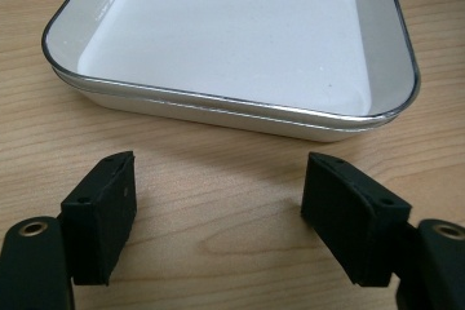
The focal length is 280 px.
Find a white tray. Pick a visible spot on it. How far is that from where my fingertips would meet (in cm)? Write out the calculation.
Where the fingertips would meet: pixel (216, 173), depth ~ 11.4 cm
White tray: pixel (229, 54), depth ~ 14.9 cm
Forward = object depth - fingertip depth = 14.9 - 11.4 = 3.5 cm
Right of the fingertips ~ 1.0 cm
Down from the fingertips ~ -6.1 cm
Straight-line distance = sqrt(forward**2 + right**2 + down**2) = sqrt(3.5**2 + 1.0**2 + (-6.1)**2) = 7.1 cm
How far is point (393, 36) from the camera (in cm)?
13.3
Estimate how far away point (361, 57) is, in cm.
14.8
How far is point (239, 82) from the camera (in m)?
0.140
